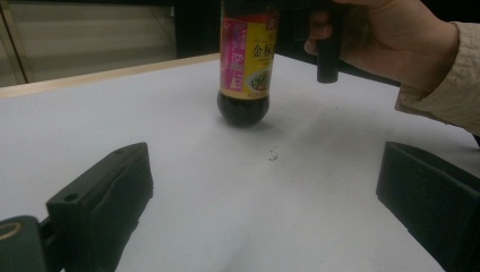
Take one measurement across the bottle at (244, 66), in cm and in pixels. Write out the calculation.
True span ≈ 5.5 cm
Endpoints: (221, 65), (271, 68)
Span in the image = √((271 - 221)² + (68 - 65)²) = 50 px
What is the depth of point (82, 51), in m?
1.368
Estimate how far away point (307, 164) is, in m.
0.262
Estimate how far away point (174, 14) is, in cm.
157.3
